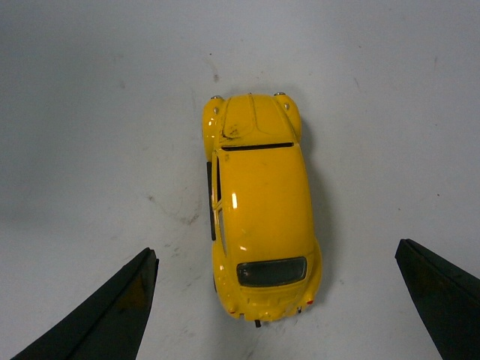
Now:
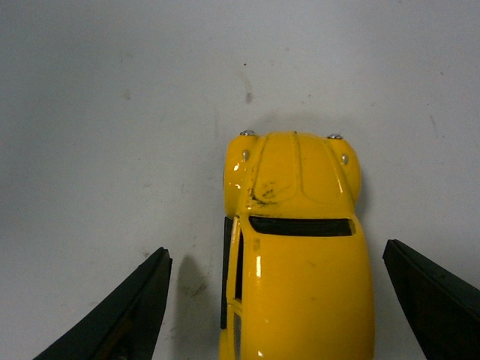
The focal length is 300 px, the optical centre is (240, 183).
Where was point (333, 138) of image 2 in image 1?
[278, 94]
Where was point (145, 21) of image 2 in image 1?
[128, 29]
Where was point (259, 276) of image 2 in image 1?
[230, 176]
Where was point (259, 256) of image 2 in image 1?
[229, 164]
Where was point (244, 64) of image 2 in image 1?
[210, 54]
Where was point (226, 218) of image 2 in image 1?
[208, 163]
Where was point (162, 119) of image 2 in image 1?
[151, 100]
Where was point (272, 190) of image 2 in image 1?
[236, 130]
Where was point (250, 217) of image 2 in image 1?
[223, 148]
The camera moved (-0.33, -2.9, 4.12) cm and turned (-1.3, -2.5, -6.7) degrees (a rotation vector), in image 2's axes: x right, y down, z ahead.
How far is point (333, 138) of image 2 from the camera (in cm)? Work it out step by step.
Same point in image 1: (278, 94)
Lens distortion: small
Corrected for the turn = (278, 94) rotated by (1.3, 2.5, 6.7) degrees = (302, 92)
Shift in y = 92 - 138 = -46 px
Pixels from centre = 92 - 183 = -91 px
Depth = (focal length * move down - pixels from centre * move ahead) / shift = (300 * (-2.9) - (-91) * 4.12) / (-46) = (-870 - (-374.92)) / (-46) = -495.08 / (-46) = 10.8 cm
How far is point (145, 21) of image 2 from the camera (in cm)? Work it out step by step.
Same point in image 1: (128, 29)
Lens distortion: small
Corrected for the turn = (128, 29) rotated by (1.3, 2.5, 6.7) degrees = (160, 11)
Shift in x = 160 - 145 = 15 px
Pixels from centre = 160 - 240 = -80 px
Depth = (focal length * move right - pixels from centre * move ahead) / shift = (300 * (-0.33) - (-80) * 4.12) / 15 = (-99 - (-329.6)) / 15 = 230.6 / 15 = 15.4 cm
